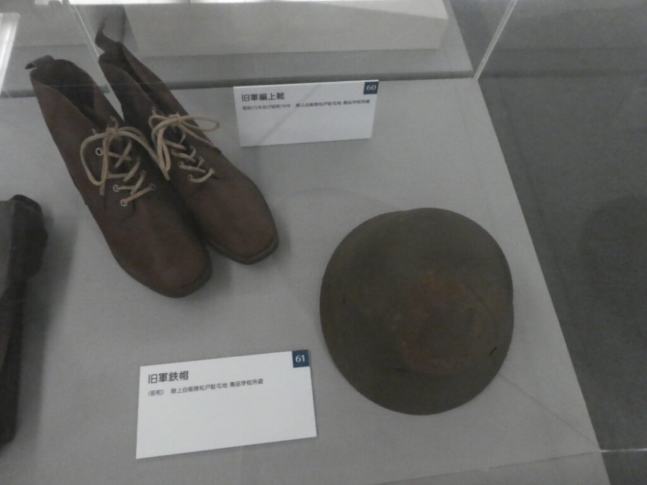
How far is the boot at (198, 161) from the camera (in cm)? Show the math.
Edge pixels: (99, 30), (253, 262)
True size ≈ 36.0 cm
Apparent size = √((253 − 99)² + (262 − 30)²) = 278 px
Focal length ≈ 450 px
Distance from the camera = focal length × true size / apparent size = 450 × 36.0 / 278 = 58.3 cm
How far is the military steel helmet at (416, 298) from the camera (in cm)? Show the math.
Edge pixels: (416, 208), (416, 415)
True size ≈ 24.5 cm
Apparent size = 415 − 208 = 207 px
Distance from the camera = focal length × true size / apparent size = 450 × 24.5 / 207 = 53.3 cm
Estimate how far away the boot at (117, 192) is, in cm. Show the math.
Edge pixels: (51, 56), (182, 296)
True size ≈ 34.0 cm
Apparent size = √((182 − 51)² + (296 − 56)²) = 273 px
Distance from the camera = focal length × true size / apparent size = 450 × 34.0 / 273 = 56.0 cm
